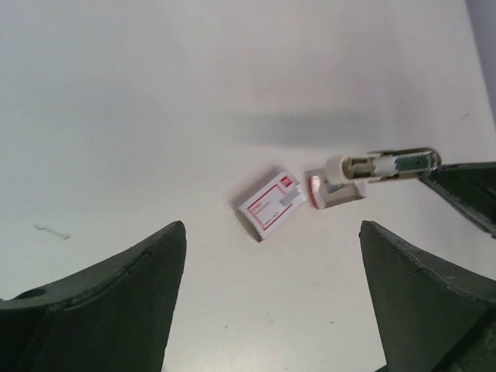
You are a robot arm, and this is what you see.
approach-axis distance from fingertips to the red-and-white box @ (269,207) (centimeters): 10.4
